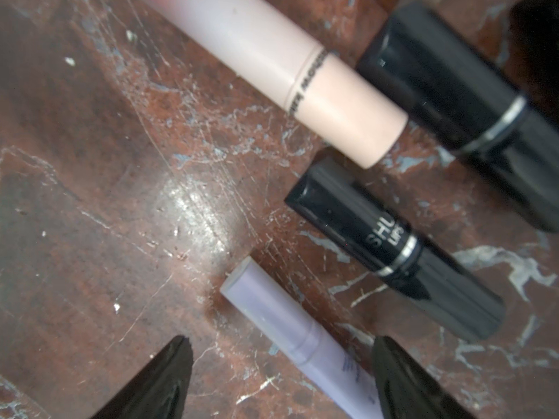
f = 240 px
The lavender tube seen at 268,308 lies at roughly nine centimetres from the camera.
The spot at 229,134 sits nine centimetres from the camera.
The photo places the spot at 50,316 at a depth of twelve centimetres.
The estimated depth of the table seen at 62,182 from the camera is ten centimetres.
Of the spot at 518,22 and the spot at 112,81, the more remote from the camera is the spot at 112,81.
